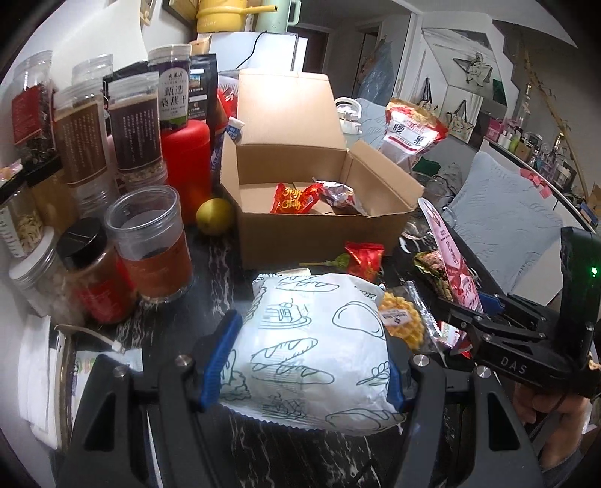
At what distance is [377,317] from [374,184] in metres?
0.337

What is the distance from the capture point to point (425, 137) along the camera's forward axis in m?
0.424

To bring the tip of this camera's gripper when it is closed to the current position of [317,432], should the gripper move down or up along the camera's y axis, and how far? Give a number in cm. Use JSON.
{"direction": "down", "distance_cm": 12.6}

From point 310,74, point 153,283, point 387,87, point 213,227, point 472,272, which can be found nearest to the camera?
point 153,283

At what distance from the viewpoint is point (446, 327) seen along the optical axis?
0.250m

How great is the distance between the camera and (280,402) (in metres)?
0.076

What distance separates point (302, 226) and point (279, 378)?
19.5 centimetres

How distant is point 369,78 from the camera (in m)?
1.715

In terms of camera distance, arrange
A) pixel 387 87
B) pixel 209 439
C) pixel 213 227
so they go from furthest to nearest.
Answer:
1. pixel 387 87
2. pixel 213 227
3. pixel 209 439

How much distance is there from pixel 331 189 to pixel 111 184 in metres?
0.362

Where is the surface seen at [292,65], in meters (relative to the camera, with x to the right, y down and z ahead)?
(-0.035, -0.888, 0.817)

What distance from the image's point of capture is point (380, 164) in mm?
370

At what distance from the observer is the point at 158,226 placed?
0.584ft

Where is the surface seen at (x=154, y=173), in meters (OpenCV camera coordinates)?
(-0.164, -0.090, 0.212)

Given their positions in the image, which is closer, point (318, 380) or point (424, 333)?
point (318, 380)

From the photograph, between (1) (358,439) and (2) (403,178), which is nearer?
(1) (358,439)

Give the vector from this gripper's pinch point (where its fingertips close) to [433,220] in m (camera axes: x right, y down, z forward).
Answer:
(0.115, -0.063, 0.042)

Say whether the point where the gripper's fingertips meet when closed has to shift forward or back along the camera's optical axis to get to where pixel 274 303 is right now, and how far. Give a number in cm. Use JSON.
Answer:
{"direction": "back", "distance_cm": 2.7}

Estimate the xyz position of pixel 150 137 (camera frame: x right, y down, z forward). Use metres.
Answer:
(-0.157, -0.122, 0.182)

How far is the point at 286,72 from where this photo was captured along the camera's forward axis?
44.7 centimetres

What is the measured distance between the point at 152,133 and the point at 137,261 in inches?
5.27

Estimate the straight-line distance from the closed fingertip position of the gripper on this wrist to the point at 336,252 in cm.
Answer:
18.3

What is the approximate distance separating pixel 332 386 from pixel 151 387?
6.6 cm

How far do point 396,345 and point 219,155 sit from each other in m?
0.414

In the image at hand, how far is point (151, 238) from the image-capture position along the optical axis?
0.583 feet

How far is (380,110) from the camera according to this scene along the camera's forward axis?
816 millimetres
